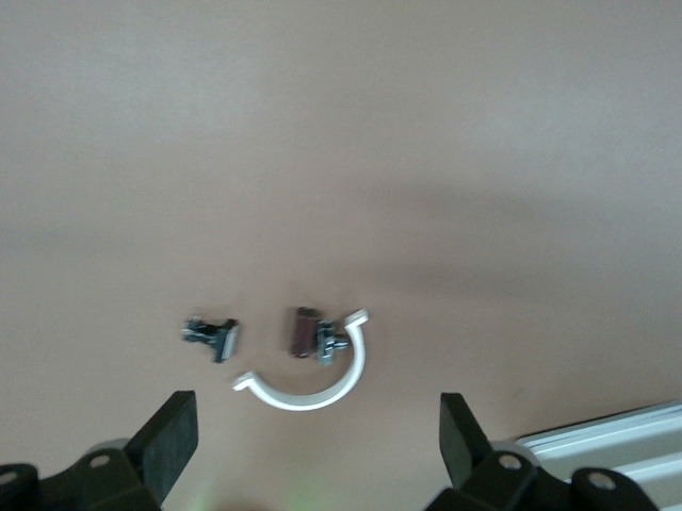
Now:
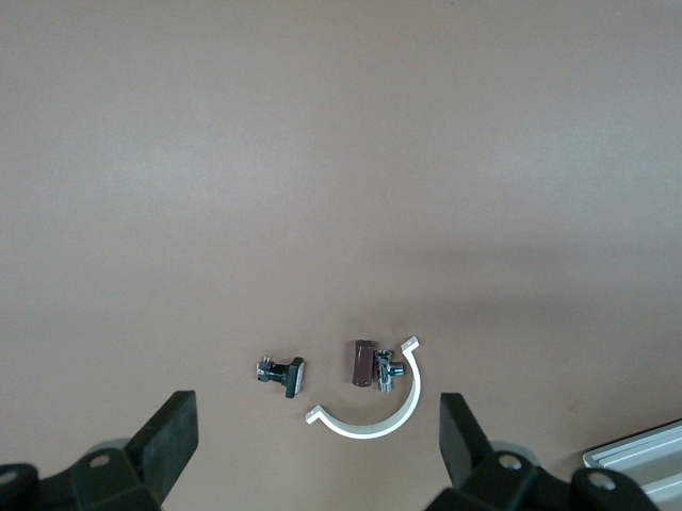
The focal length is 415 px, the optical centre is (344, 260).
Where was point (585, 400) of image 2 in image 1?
[533, 388]
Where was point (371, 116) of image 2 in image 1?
[340, 44]
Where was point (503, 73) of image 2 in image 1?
[506, 11]
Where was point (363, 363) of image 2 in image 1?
[304, 333]
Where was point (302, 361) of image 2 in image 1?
[235, 324]
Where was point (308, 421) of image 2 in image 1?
[236, 388]
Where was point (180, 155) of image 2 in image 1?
[96, 63]
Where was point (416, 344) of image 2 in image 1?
[364, 318]
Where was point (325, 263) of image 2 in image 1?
[270, 217]
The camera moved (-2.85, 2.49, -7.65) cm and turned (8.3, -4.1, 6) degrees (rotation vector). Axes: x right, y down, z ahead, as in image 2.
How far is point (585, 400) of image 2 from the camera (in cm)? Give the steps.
Same point in image 1: (533, 388)
Lens distortion: small
Corrected for the turn = (533, 388) rotated by (-8.3, 4.1, -6) degrees = (599, 439)
Shift in y = 439 - 400 = 39 px
Pixels from centre = 439 - 260 = 179 px
Depth = (focal length · move down - pixels from centre · move ahead) / shift = (415 · 2.49 - 179 · (-7.65)) / 39 = (1033.35 - (-1369.35)) / 39 = 2402.7 / 39 = 61.6 cm
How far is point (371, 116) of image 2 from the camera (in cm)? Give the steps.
Same point in image 1: (340, 44)
Lens distortion: small
Corrected for the turn = (340, 44) rotated by (-8.3, 4.1, -6) degrees = (351, 115)
Shift in x = 351 - 371 = -20 px
Pixels from centre = 351 - 344 = 7 px
Depth = (focal length · move right - pixels from centre · move ahead) / shift = (415 · (-2.85) - 7 · (-7.65)) / (-20) = (-1182.75 - (-53.55)) / (-20) = -1129.2 / (-20) = 56.5 cm
